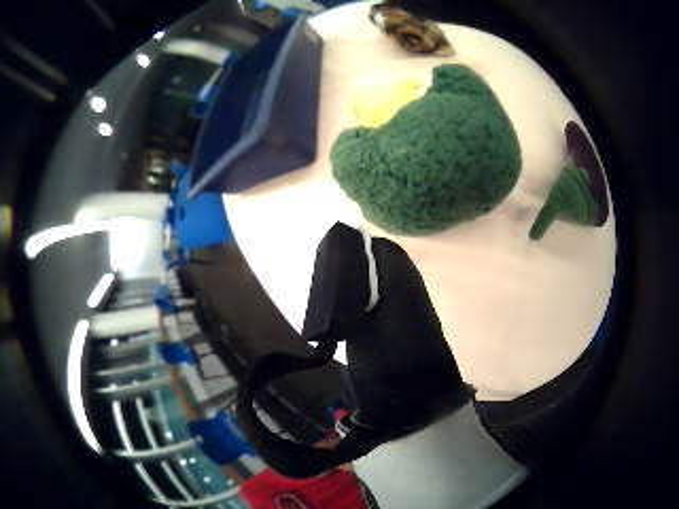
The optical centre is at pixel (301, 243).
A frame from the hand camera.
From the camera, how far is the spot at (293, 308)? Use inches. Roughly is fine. 9
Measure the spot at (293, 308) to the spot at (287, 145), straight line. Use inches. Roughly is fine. 8
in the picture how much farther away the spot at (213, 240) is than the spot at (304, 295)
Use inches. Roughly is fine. 18
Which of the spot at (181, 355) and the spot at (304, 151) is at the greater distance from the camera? spot at (181, 355)
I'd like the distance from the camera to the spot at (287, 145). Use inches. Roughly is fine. 6
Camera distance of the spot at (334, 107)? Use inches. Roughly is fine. 7
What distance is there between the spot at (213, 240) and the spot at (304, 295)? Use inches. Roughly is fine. 24
